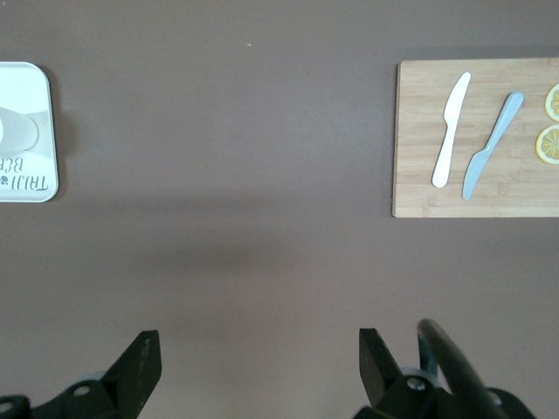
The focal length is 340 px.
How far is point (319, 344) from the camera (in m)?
0.589
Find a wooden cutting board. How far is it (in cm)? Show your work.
Pixel: (476, 140)
Edges: (475, 59), (475, 216)
Apparent span = 216 - 59 = 157 px
Real span ≈ 23.9 cm
Depth = focal length × real span / apparent span = 340 × 23.9 / 157 = 51.8 cm
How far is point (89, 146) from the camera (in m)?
0.548
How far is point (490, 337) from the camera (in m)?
0.577
